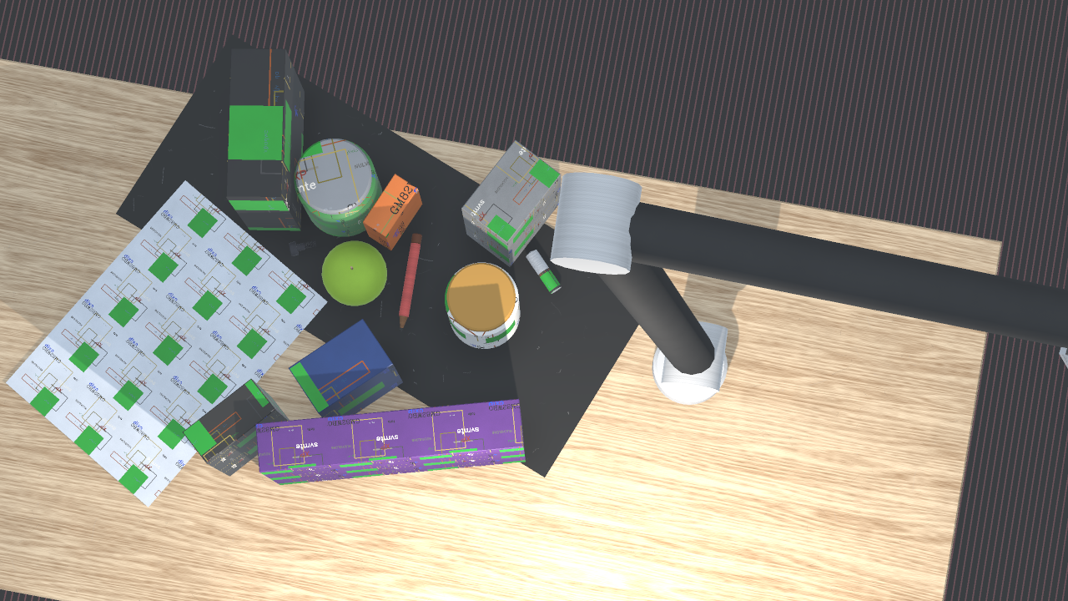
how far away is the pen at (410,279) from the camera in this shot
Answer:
2.73 m
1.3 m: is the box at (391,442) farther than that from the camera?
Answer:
yes
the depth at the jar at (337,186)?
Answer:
2.61 m
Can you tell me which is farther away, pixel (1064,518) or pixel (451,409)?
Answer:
pixel (1064,518)
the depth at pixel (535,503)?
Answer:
2.70 m
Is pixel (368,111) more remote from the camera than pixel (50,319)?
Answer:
yes
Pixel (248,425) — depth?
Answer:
2.53 m
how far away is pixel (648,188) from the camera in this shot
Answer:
2.75 m
